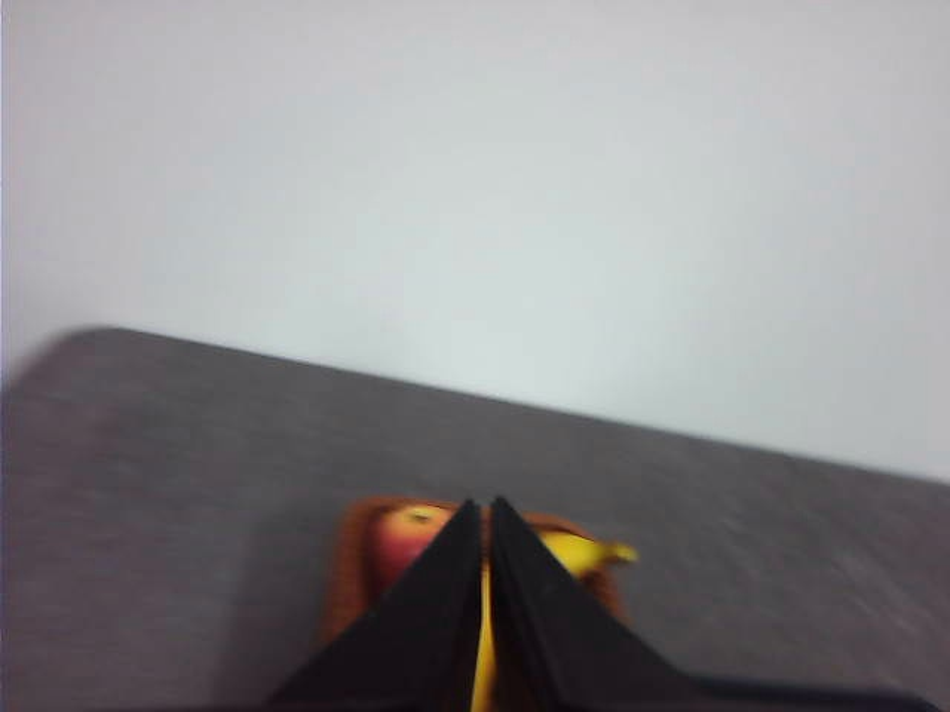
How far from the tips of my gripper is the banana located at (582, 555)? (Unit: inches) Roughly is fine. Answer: 16
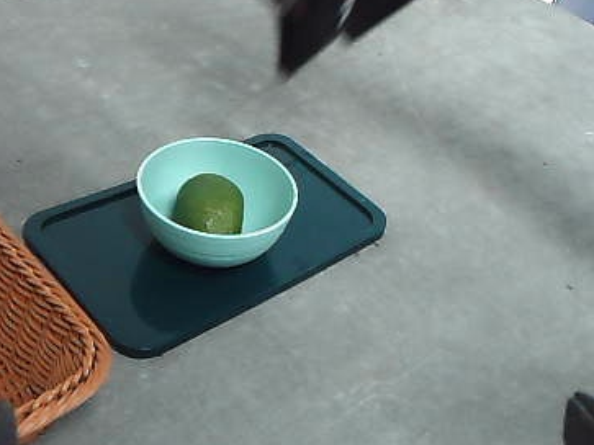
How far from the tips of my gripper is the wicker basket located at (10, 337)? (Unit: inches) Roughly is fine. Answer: 15
